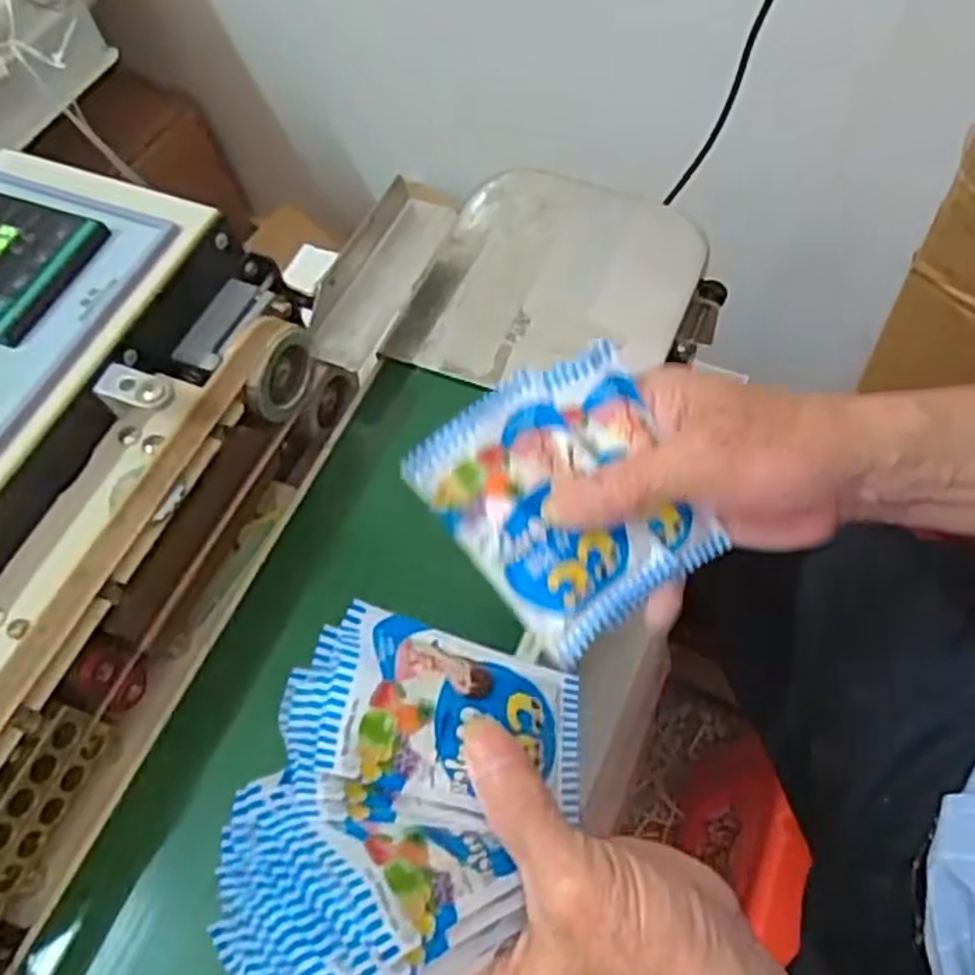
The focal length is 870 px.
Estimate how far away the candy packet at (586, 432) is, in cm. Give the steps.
Endpoints: (488, 390), (646, 600)
Physical size: about 10.6 cm
Apparent size = sqrt((646 - 488)^2 + (600 - 390)^2) = 263 px
Depth = focal length * physical size / apparent size = 870 * 10.6 / 263 = 35.1 cm
